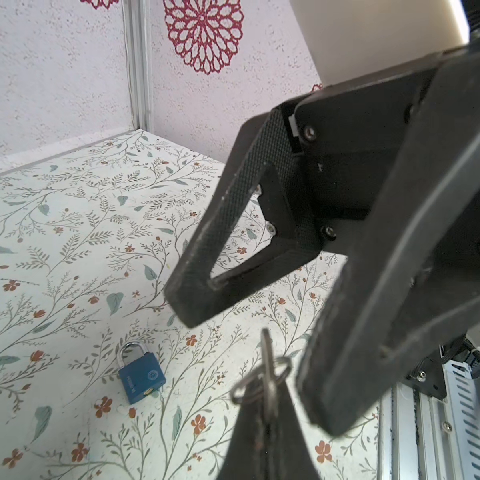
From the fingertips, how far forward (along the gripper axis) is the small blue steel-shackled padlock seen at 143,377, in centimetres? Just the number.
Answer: 13.2
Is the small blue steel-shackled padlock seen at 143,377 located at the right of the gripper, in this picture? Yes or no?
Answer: no
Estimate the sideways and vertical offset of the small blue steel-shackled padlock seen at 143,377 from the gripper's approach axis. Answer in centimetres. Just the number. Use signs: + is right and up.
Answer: (-12.7, -16.3)
